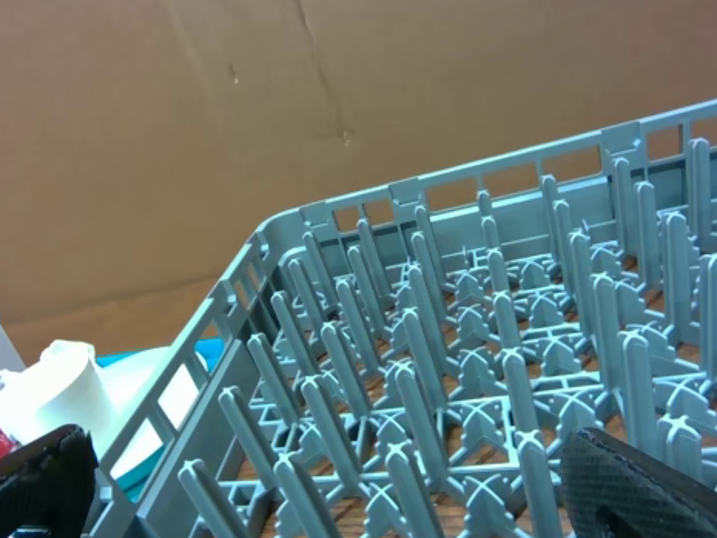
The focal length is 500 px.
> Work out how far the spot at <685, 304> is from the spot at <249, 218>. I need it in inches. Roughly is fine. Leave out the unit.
19
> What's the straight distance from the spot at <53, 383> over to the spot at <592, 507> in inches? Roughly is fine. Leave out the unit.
15
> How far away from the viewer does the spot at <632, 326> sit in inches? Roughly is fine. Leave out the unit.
13
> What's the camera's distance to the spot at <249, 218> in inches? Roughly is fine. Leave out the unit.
26
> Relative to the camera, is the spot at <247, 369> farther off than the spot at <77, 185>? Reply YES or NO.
NO
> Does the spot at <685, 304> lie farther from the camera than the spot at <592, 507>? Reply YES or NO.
YES
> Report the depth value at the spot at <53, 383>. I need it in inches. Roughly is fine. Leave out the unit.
14
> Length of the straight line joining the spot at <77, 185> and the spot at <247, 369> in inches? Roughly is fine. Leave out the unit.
18
